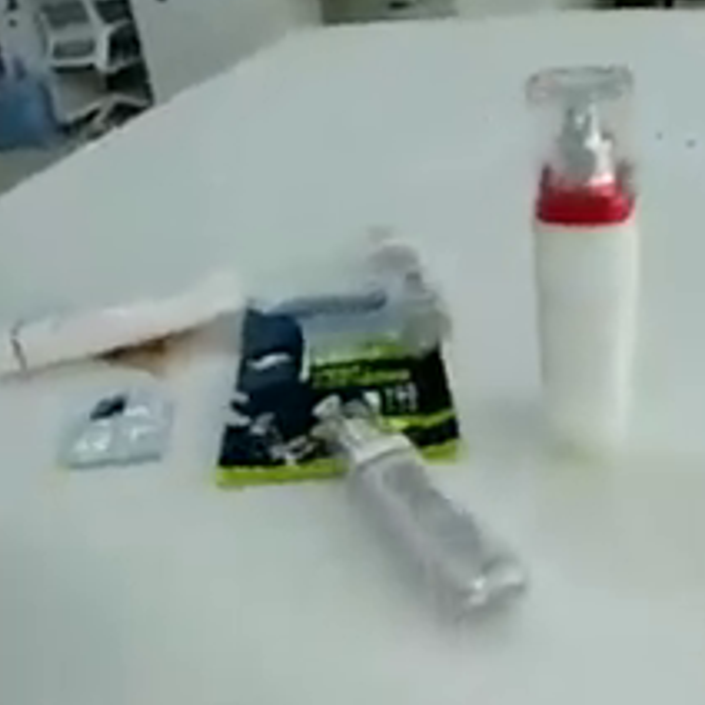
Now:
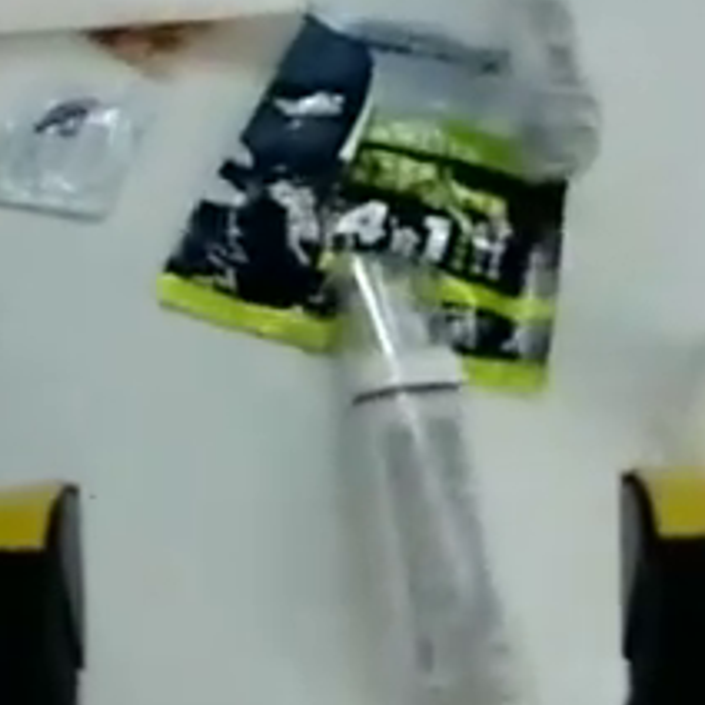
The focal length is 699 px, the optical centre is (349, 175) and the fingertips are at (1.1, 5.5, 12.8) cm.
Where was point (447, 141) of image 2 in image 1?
[361, 351]
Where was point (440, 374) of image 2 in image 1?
[394, 445]
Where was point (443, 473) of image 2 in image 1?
[414, 484]
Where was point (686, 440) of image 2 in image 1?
[560, 441]
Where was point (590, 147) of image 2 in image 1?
[446, 323]
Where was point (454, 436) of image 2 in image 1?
[414, 469]
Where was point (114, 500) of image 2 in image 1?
[225, 597]
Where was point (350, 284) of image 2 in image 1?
[330, 432]
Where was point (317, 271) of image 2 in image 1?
[311, 438]
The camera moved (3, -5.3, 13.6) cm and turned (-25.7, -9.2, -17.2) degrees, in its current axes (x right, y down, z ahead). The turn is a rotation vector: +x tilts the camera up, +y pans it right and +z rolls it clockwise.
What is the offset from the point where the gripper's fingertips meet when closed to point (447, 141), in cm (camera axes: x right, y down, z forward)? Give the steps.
Match in image 1: (361, 351)
Lens distortion: too large to triangulate
Estimated depth ≈ 24.0 cm
Right of the camera = (x − centre x) × depth / focal length = (447 − 349) × 24.0 / 699 = 3.4 cm
Down from the camera = (y − centre y) × depth / focal length = (141 − 175) × 24.0 / 699 = -1.2 cm
Offset = (right, down, depth) − fingertips = (3.4, -1.2, 24.0) − (1.1, 5.5, 12.8) = (2.3, -6.7, 11.2) cm
Between the fingers? no
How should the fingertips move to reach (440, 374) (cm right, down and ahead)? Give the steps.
Match in image 1: (394, 445)
Lens distortion: too large to triangulate
Estimated depth ≈ 15.3 cm
Right of the camera ≈ 2.1 cm
Down from the camera ≈ 4.5 cm
Offset = (right, down, depth) − fingertips = (2.1, 4.5, 15.3) − (1.1, 5.5, 12.8) = (1.0, -1.0, 2.5) cm
Between the fingers? no
